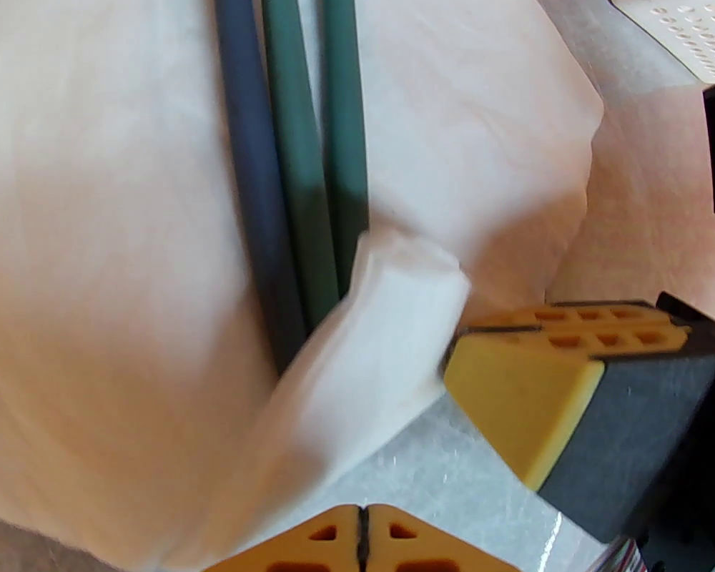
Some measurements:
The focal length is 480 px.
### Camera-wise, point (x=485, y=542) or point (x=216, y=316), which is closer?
The closer one is point (x=216, y=316).

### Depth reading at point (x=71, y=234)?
7.1 cm from the camera.

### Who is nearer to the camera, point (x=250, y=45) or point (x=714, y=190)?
That would be point (x=250, y=45).

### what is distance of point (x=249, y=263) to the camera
It's roughly 9.1 cm from the lens.

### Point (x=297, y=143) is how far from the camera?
The depth is 8.5 cm.

